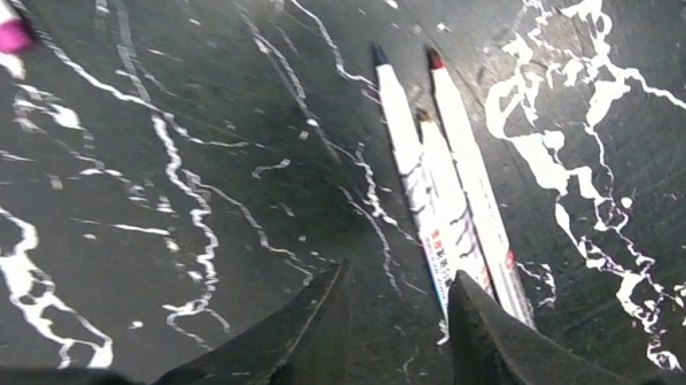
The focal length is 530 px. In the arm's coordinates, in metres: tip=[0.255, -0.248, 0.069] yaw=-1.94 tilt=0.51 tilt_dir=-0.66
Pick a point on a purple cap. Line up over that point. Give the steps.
Purple cap: pixel (8, 36)
Spot straight below the gripper: (378, 205)
Offset right in the picture ≈ -0.109 m
Offset up in the picture ≈ 0.063 m
Picture right, in the arm's axes = (cos(yaw), sin(yaw)) = (cos(-1.94), sin(-1.94)) = (-0.361, -0.933)
Picture up, in the arm's axes = (-sin(yaw), cos(yaw)) = (0.933, -0.361)
Move = offset right × picture right + offset up × picture up = -0.109 × (-0.361, -0.933) + 0.063 × (0.933, -0.361) = (0.098, 0.079) m
New position = tip + move = (0.255, -0.248) + (0.098, 0.079) = (0.353, -0.169) m
Distance to move = √(0.098² + 0.079²) = 0.126 m
Lined up to begin with (within 0.02 m)? 0.126 ≥ 0.02, so no
